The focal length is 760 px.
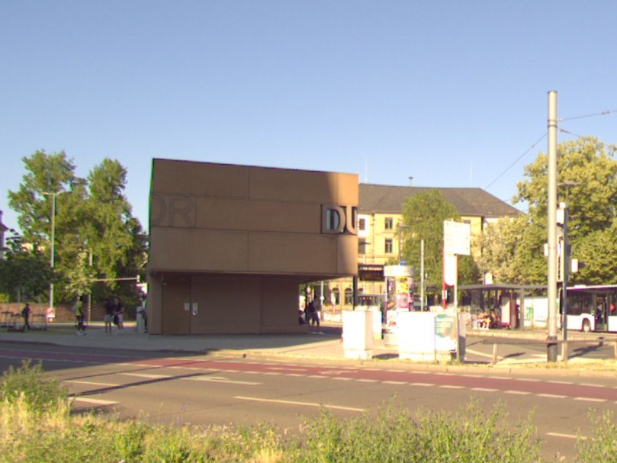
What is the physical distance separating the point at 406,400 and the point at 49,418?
16.7 ft

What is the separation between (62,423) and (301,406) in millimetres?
3576

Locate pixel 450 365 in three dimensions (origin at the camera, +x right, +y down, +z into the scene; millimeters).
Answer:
(3272, 3035, 17395)

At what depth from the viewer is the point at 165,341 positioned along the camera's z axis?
35.1m

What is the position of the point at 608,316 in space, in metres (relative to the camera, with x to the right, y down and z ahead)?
(16.42, 4.51, 39.74)

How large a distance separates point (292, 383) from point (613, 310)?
97.3 feet

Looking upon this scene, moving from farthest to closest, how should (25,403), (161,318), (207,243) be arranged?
(161,318) > (207,243) > (25,403)

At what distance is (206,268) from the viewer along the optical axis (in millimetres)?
34664

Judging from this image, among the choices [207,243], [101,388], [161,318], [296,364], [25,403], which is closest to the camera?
[25,403]

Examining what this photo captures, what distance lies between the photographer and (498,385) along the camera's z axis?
13.7 metres

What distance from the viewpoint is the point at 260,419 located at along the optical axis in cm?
1058

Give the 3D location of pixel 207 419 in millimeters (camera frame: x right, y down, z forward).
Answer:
(-1353, 2510, 10757)

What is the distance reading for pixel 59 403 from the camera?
9849mm

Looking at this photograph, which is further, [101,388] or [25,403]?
[101,388]

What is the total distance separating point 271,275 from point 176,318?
561cm

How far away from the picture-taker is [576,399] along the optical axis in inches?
464

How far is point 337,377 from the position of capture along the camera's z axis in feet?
53.7

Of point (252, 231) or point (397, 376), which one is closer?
point (397, 376)

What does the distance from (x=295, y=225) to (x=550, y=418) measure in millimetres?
26128

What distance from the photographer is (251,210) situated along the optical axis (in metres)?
35.3

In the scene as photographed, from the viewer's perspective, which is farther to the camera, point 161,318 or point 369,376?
point 161,318

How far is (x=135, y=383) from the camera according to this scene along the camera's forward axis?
53.3 feet

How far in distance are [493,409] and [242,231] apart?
2495cm
